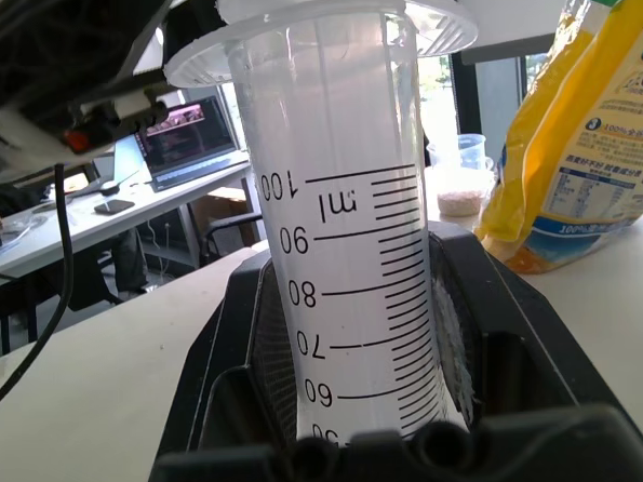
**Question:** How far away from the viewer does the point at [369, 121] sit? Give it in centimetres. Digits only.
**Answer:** 7.3

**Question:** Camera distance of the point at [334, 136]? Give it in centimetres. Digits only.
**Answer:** 7.3

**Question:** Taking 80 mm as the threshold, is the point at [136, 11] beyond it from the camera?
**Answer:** yep

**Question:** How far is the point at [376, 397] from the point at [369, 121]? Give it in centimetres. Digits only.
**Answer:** 5.2

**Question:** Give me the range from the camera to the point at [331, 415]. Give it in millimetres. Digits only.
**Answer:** 84

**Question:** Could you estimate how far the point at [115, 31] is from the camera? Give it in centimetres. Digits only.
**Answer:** 11.3

